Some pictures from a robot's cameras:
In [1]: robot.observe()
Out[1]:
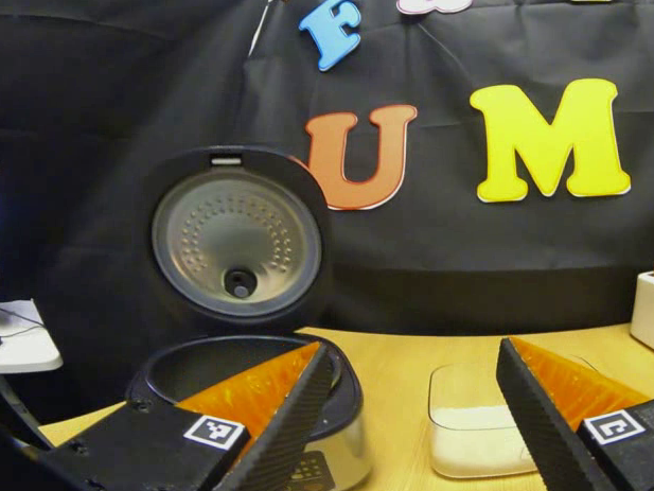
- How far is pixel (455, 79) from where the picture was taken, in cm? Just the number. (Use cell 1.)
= 62.7
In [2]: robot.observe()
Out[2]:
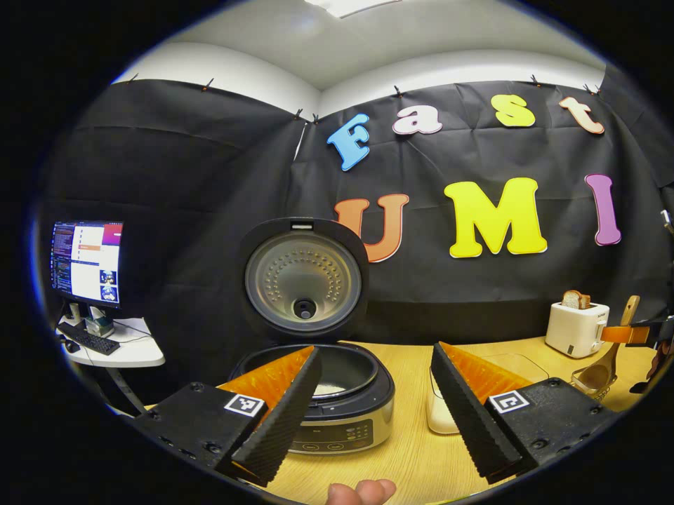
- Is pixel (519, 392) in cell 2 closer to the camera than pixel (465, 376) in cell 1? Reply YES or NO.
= YES.
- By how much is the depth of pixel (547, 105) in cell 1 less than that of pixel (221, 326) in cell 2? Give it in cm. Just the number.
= 29.4
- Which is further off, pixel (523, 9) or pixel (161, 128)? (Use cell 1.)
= pixel (161, 128)
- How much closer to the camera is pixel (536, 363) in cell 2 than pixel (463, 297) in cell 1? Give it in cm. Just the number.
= 35.2
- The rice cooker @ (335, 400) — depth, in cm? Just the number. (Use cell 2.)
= 18.7
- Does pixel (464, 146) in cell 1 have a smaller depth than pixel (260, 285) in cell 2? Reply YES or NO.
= NO.
